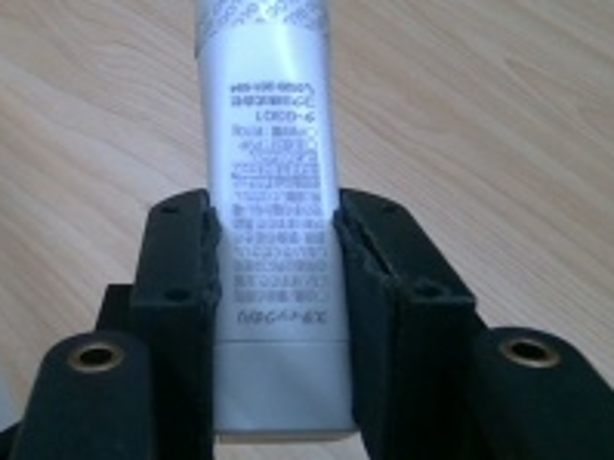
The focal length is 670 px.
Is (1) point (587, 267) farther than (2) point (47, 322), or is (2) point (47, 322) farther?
(1) point (587, 267)

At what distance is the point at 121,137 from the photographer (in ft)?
0.888

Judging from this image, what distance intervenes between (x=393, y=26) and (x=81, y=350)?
294 millimetres

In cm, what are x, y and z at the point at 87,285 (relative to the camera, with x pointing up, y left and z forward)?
(-2.0, 7.8, 23.3)

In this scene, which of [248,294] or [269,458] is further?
[269,458]

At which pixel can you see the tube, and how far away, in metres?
(266, 137), 0.099 metres

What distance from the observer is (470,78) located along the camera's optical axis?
0.319 m

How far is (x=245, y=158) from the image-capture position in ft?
0.321

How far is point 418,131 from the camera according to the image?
0.297m

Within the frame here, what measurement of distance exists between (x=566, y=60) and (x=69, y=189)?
0.240 m

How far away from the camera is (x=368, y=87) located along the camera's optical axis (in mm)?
307

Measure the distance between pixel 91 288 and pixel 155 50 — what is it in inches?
4.90

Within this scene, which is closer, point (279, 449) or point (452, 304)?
point (452, 304)

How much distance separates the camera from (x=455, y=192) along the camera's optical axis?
0.281 meters

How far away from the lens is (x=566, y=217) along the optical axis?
28.3cm

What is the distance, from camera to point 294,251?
0.094 meters

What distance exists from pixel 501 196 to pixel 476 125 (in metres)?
0.038

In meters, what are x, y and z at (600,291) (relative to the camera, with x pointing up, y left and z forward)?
(-0.022, -0.107, 0.265)
